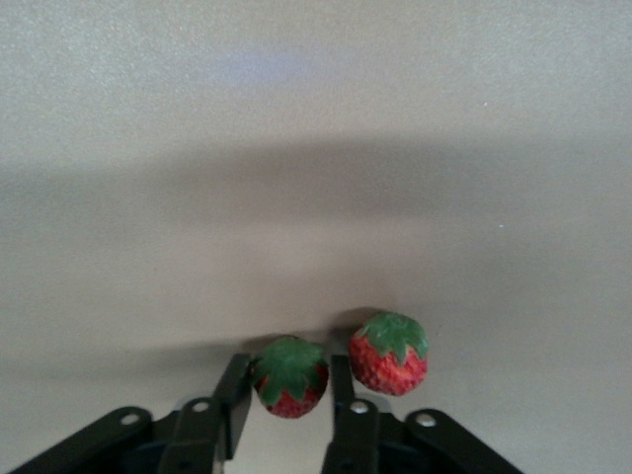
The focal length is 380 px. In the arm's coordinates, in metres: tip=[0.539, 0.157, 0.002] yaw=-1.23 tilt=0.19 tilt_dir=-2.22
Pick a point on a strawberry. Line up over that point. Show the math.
Strawberry: pixel (289, 374)
Going straight down, the gripper lands at: (293, 377)
Error right in the picture ≈ -0.002 m
Error up in the picture ≈ 0.013 m
Picture right, in the arm's axes = (cos(yaw), sin(yaw)) = (cos(-1.23), sin(-1.23)) = (0.334, -0.942)
Picture up, in the arm's axes = (-sin(yaw), cos(yaw)) = (0.942, 0.334)
Move = error right × picture right + error up × picture up = -0.002 × (0.334, -0.942) + 0.013 × (0.942, 0.334) = (0.012, 0.006) m
New position = tip + move = (0.539, 0.157) + (0.012, 0.006) = (0.551, 0.163) m
Length of the move = √(0.012² + 0.006²) = 0.013 m
Lined up already (within 0.02 m)? 0.013 < 0.02, so yes
